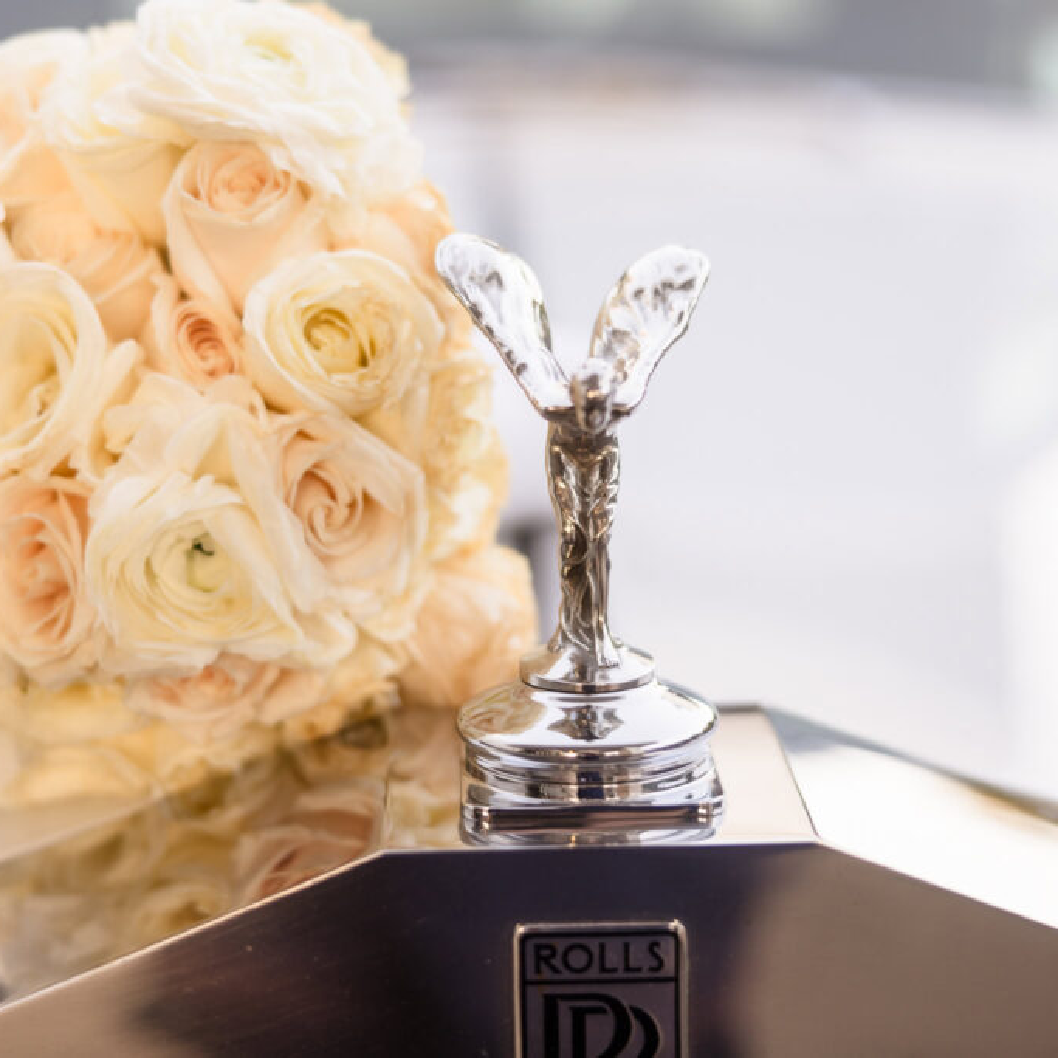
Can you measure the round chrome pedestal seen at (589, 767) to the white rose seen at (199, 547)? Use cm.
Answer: 10.6
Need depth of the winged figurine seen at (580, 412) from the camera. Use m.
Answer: 0.555
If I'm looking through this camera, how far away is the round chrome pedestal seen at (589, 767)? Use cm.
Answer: 56.9
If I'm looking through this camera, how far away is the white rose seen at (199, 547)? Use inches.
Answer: 23.2
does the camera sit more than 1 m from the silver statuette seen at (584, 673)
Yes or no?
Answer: no
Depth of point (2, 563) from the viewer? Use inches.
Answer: 23.3
